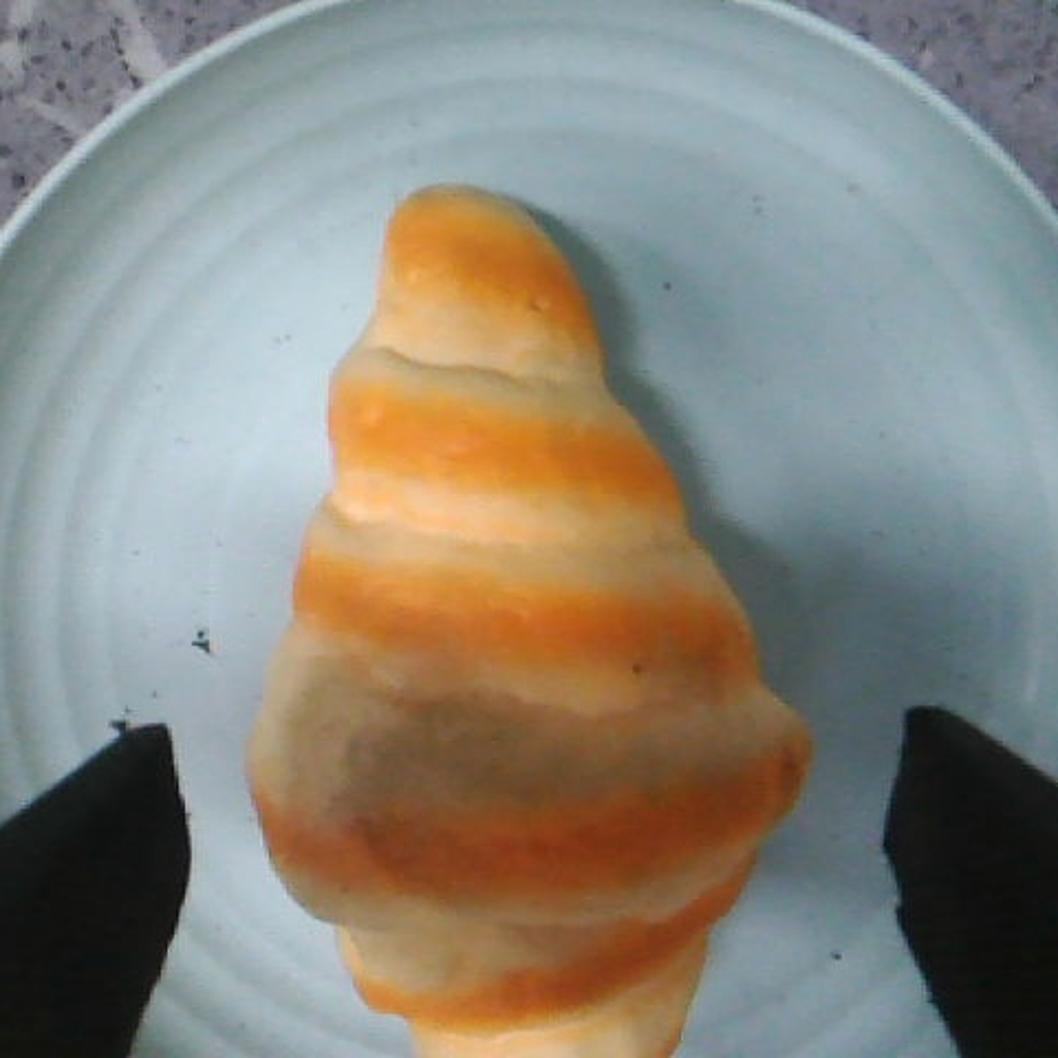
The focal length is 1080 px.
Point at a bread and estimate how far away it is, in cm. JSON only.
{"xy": [527, 759], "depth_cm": 14.6}
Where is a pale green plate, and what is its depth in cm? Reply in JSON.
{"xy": [876, 362], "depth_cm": 19.4}
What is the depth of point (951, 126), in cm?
17.1
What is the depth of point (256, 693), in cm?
18.1
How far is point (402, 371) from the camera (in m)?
0.159
